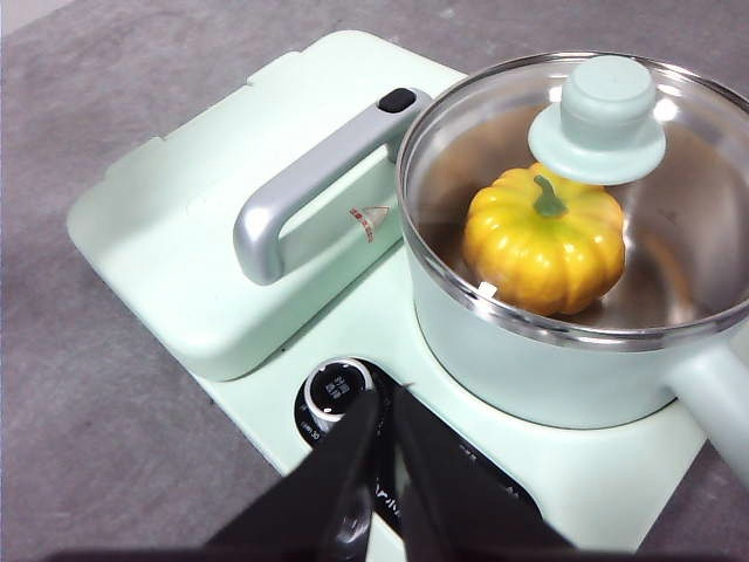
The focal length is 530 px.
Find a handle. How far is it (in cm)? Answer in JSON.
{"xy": [383, 123], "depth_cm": 28.0}
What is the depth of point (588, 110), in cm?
18.5
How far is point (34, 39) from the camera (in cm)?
64.1
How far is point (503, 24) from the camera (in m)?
0.55
